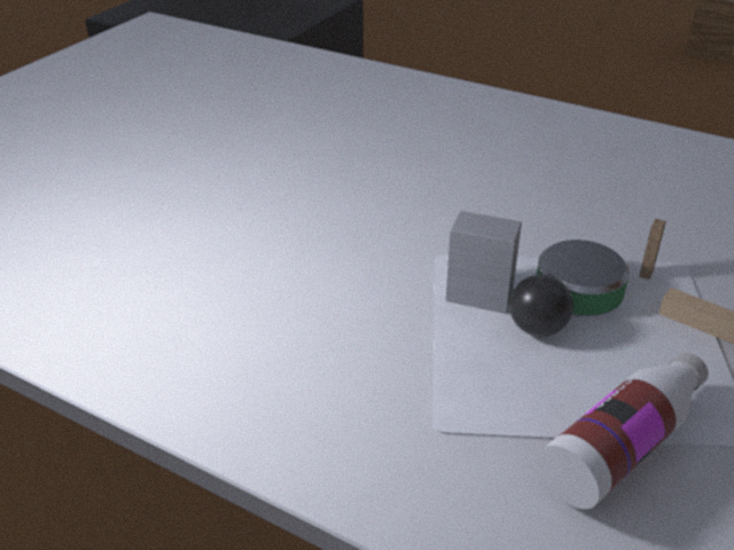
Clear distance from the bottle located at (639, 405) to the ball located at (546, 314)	8 cm
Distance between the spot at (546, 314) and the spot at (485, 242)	8 cm
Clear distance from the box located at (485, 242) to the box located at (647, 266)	13 cm
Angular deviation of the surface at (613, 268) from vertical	90 deg
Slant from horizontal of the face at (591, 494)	90 deg
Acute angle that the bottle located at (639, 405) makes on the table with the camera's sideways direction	42 deg
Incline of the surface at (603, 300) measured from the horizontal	90 deg
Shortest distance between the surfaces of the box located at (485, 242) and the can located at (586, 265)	2 cm
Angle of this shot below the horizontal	37 deg
